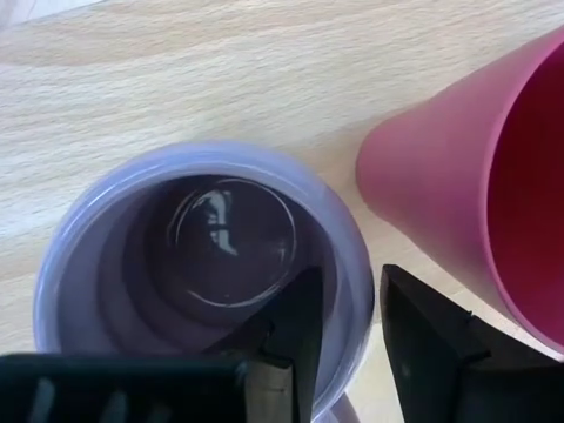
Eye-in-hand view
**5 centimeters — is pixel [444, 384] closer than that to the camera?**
no

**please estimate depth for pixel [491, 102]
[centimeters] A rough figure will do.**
About 7 centimeters from the camera.

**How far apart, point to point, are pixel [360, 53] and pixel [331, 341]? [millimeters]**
Looks like 139 millimeters.

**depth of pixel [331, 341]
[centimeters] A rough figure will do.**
Close to 10 centimeters.

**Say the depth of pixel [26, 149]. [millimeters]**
Around 179 millimeters.

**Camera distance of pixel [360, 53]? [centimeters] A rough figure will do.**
About 18 centimeters from the camera.

